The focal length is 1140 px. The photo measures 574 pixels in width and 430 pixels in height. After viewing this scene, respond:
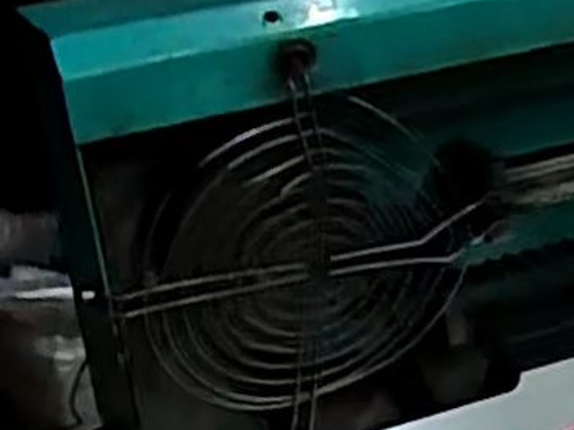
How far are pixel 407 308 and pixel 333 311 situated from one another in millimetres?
46

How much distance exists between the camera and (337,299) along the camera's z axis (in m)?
0.572

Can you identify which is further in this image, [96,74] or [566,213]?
[566,213]

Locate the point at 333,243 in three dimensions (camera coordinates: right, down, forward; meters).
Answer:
(0.023, 0.014, 0.553)

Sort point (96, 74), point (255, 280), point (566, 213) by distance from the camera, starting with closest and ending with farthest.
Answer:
point (96, 74)
point (255, 280)
point (566, 213)

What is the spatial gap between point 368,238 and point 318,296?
3.8 cm

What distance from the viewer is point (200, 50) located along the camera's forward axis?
50.8 cm

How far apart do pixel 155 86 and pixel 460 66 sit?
152mm

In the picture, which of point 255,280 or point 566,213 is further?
point 566,213

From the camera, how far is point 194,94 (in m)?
0.503

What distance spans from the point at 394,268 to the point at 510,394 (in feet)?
0.462

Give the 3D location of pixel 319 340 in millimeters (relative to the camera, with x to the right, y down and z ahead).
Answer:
(17, 64, 581)

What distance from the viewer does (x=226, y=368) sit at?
56.9 centimetres

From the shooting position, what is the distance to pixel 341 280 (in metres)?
0.567

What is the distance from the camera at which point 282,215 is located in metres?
0.540

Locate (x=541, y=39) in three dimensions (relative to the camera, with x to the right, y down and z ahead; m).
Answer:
(0.126, -0.086, 0.562)

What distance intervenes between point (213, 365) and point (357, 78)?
15.9 centimetres

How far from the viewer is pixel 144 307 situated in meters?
0.521

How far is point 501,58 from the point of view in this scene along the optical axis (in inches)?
21.93

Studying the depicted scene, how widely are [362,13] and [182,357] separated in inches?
7.38

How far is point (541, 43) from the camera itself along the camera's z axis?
56.2cm

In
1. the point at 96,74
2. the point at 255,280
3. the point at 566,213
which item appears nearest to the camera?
the point at 96,74
